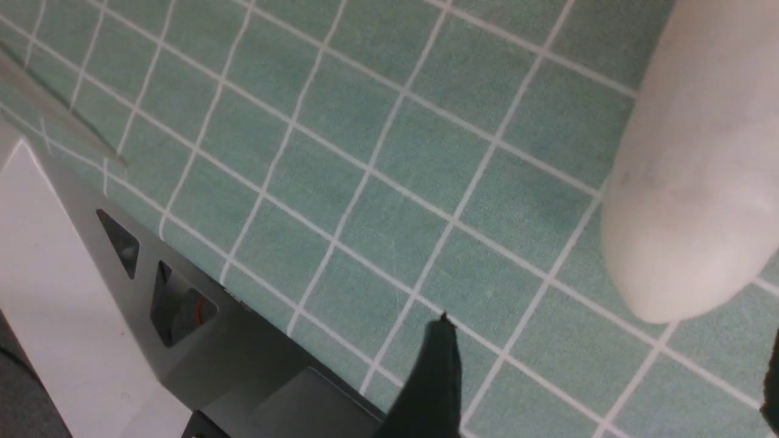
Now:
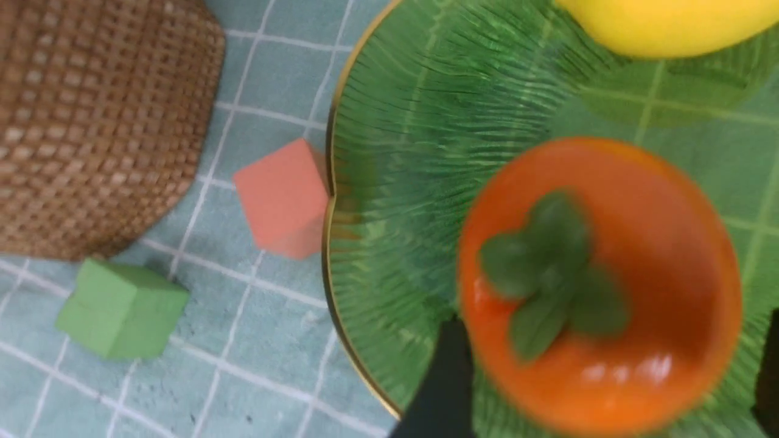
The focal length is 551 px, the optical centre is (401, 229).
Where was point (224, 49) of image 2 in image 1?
out of view
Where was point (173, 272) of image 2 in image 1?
out of view
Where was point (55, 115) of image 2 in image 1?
out of view
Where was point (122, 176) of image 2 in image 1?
out of view
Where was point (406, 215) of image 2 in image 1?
out of view
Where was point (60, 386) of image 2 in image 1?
out of view
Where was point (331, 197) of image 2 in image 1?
out of view
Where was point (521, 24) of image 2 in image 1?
out of view
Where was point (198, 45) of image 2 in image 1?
out of view
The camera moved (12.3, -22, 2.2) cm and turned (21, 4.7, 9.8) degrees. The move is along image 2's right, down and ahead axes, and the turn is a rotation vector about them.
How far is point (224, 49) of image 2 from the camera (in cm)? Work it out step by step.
Match in image 1: out of view, so can't triangulate
Depth: about 29.4 cm
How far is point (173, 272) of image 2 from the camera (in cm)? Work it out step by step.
Match in image 1: out of view, so can't triangulate
Depth: about 27.8 cm
